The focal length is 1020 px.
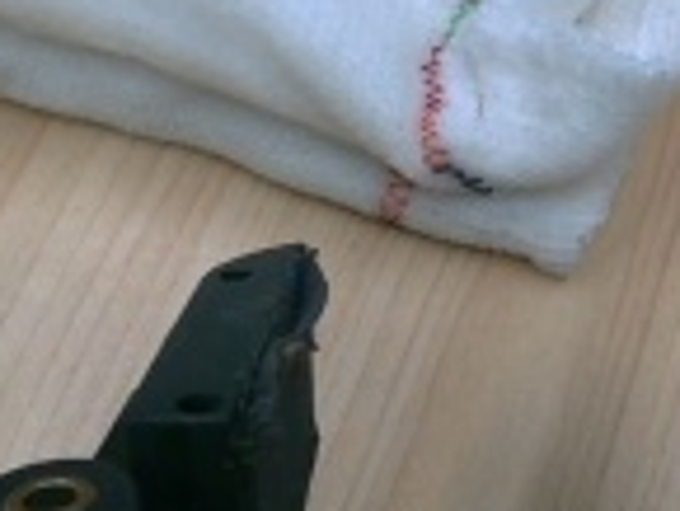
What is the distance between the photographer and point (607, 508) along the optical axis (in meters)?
0.126

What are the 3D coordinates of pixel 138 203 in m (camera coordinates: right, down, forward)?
(-0.030, -0.007, 0.161)

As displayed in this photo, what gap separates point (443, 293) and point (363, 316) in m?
0.012

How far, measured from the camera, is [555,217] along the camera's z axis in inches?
5.65

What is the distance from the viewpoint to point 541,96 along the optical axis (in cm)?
13.6

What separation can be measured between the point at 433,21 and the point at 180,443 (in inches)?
3.27

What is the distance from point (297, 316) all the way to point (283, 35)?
0.060 m

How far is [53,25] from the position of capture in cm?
15.6

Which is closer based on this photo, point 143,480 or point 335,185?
point 143,480

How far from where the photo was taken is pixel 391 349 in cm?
14.2

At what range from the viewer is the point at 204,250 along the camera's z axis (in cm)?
15.4

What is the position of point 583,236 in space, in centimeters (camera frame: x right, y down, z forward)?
(3.5, -0.3, 14.3)

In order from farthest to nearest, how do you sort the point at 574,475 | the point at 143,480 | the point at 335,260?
the point at 335,260, the point at 574,475, the point at 143,480

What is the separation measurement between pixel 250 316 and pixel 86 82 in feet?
0.276

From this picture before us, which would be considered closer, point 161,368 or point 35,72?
point 161,368

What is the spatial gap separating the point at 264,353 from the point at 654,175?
0.285ft

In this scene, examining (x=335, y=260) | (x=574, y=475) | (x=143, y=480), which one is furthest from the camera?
(x=335, y=260)

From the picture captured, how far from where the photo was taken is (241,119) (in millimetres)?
157

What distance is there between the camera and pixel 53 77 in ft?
0.544

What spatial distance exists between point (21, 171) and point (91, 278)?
2.4cm

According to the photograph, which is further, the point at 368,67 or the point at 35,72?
the point at 35,72

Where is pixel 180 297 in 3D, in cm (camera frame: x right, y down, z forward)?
(-2.3, 0.6, 15.1)

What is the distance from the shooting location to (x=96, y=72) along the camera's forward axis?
0.537ft
